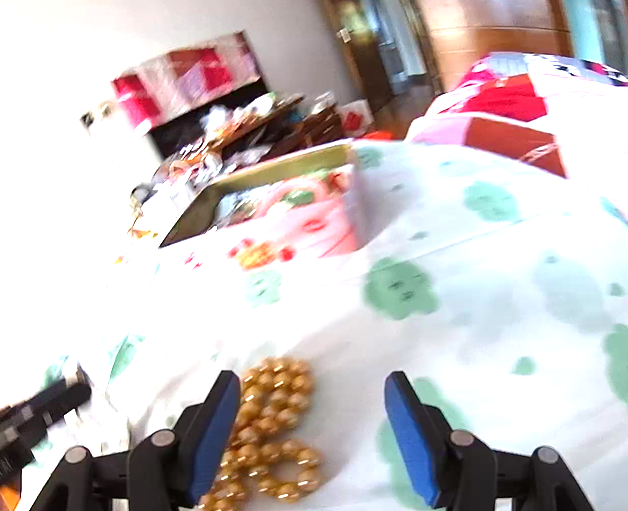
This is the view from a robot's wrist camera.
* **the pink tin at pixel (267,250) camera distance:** 26 cm.
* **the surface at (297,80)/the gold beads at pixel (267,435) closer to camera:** The gold beads at pixel (267,435).
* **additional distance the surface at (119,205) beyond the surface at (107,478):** 129 cm.
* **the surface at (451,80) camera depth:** 243 cm.
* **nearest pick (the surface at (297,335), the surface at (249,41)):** The surface at (297,335).
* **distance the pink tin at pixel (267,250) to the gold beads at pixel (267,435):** 16 cm.
